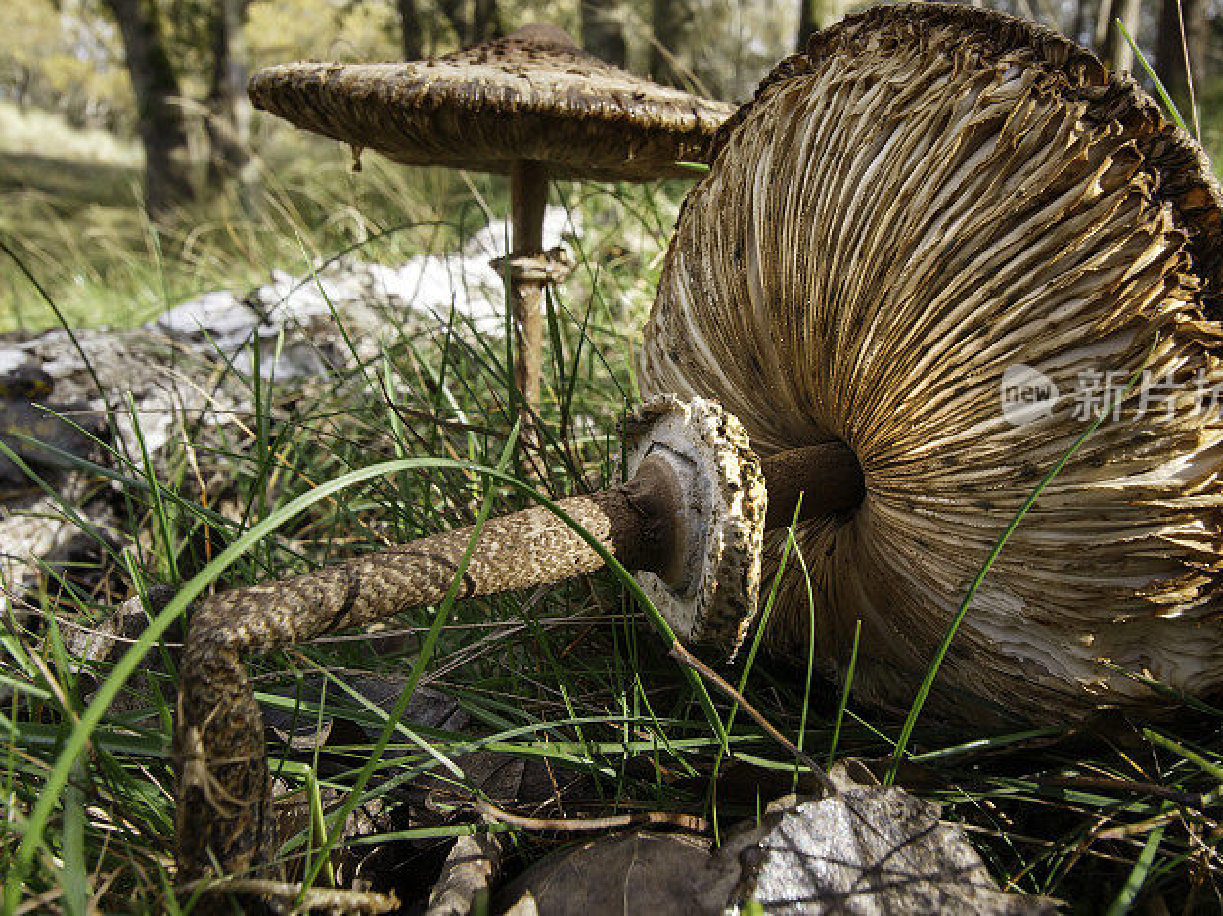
How far back from the lens is the mushroom stem near (415, 584) in metres? Just the number.
0.240
